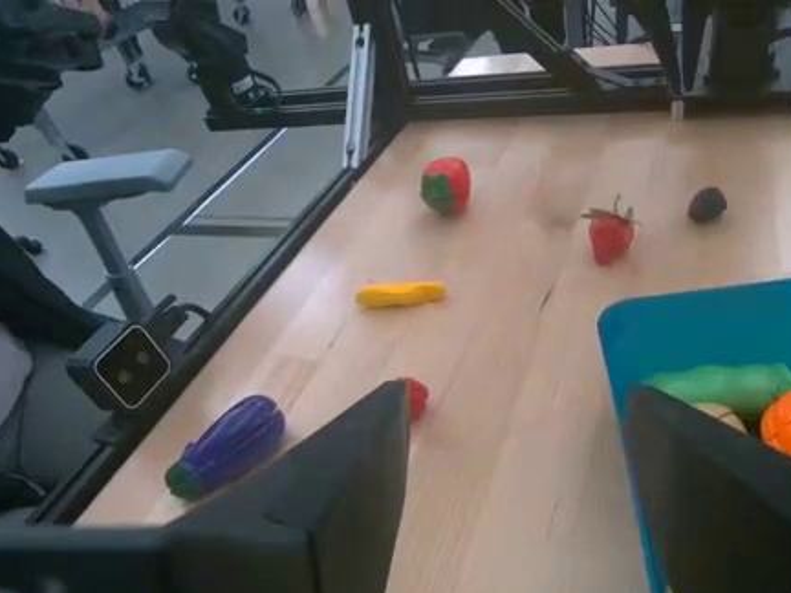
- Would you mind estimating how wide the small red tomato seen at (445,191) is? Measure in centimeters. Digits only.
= 4.1
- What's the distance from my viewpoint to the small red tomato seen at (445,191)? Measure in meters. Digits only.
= 0.510
